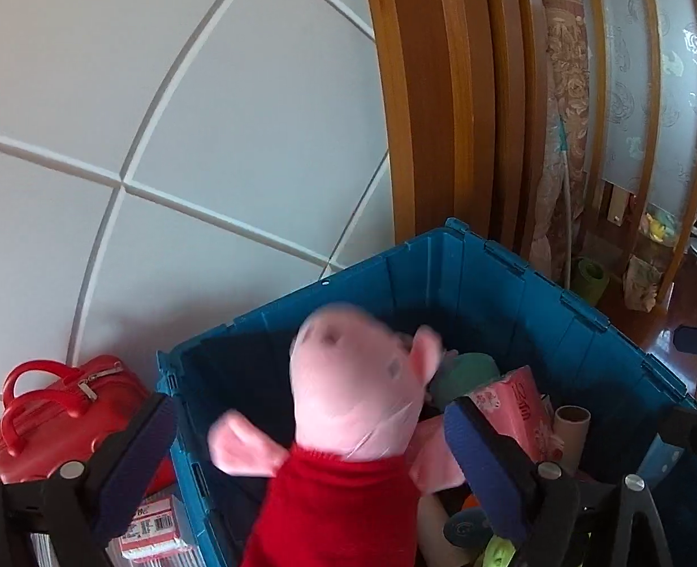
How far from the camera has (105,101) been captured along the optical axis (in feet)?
1.057

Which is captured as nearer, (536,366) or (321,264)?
(536,366)

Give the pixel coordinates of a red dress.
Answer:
(338, 488)

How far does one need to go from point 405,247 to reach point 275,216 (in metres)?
0.247

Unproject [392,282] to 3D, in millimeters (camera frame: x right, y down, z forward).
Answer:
(56, -2, 442)

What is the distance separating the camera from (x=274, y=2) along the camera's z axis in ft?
1.274

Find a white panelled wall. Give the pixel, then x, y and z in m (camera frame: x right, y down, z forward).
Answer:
[83,87], at (-0.324, -0.259, 0.293)

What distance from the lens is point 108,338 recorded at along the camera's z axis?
46.2cm

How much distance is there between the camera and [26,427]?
11.60 inches

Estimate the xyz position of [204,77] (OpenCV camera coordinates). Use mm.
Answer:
(-190, -291, 392)

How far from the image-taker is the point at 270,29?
1.344ft

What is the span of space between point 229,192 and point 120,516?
1.650 ft

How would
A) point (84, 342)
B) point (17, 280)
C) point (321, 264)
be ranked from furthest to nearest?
point (321, 264) > point (84, 342) > point (17, 280)

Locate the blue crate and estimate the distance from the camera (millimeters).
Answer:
(495, 290), 407 millimeters

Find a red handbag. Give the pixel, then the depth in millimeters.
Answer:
[66, 414], 324 millimeters

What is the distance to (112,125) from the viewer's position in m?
0.344

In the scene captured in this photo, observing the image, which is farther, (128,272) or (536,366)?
(128,272)

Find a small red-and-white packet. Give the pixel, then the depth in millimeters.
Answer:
(148, 529), 357 millimeters

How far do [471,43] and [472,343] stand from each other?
484 mm

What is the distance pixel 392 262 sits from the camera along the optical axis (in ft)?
1.413

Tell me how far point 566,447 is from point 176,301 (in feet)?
1.930

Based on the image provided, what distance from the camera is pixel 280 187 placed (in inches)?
21.78
